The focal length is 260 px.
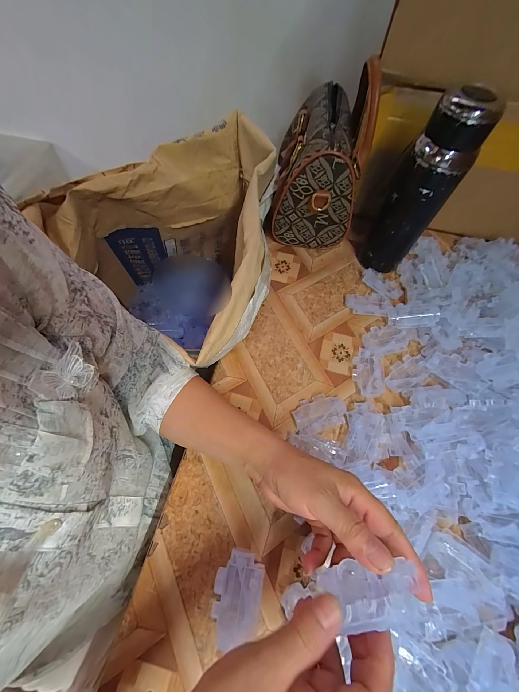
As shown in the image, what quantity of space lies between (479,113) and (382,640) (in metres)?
0.464

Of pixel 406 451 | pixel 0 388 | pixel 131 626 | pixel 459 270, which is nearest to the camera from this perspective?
pixel 0 388

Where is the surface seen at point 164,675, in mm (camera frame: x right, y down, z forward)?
(-86, 297, 238)

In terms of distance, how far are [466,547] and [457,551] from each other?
10 mm

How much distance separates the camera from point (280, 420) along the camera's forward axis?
34.5 cm

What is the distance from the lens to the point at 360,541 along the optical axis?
0.598ft

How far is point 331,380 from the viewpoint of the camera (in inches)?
14.65

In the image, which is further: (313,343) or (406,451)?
(313,343)

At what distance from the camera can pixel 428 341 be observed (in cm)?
39.8

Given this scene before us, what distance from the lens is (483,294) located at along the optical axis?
1.402ft

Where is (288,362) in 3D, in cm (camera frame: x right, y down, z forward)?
(4.1, 2.4, 38.0)

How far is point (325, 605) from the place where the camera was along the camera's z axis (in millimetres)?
174

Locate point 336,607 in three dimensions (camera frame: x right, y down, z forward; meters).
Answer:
(0.050, 0.171, 0.173)

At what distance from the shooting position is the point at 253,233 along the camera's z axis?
370 mm

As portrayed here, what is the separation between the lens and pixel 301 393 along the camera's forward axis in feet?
1.181

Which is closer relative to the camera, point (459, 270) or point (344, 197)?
point (344, 197)

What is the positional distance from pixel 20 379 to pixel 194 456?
0.203 meters

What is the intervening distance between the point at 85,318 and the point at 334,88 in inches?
21.37

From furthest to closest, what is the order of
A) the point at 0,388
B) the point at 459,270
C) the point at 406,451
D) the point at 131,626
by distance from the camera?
1. the point at 459,270
2. the point at 406,451
3. the point at 131,626
4. the point at 0,388

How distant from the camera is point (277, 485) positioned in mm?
223

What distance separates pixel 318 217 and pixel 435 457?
37.1 centimetres

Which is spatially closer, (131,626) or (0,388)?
(0,388)

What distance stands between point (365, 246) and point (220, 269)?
1.691 ft
